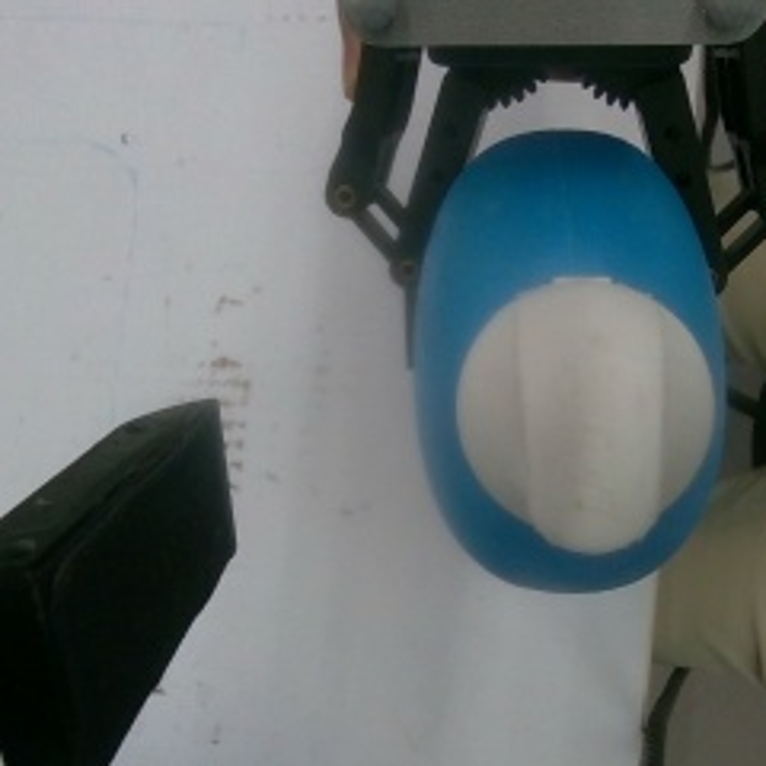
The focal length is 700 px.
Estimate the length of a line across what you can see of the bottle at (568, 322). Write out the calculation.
Actual span: about 8.3 cm
Edges: (568, 132), (568, 592)
Span in the image = 592 - 132 = 460 px
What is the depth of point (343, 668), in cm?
36.3
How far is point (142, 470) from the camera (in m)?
0.077
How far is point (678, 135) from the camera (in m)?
0.148
